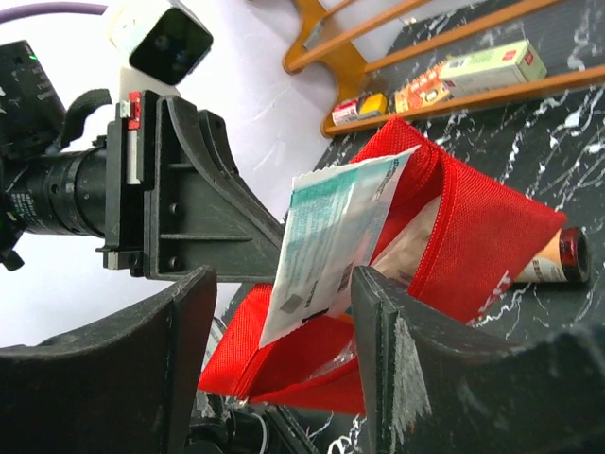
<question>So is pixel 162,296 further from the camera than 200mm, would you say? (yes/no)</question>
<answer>no</answer>
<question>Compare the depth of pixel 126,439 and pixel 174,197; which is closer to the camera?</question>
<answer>pixel 126,439</answer>
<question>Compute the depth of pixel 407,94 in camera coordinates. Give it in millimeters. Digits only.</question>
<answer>604</answer>
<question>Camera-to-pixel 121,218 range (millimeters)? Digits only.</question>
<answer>194</answer>
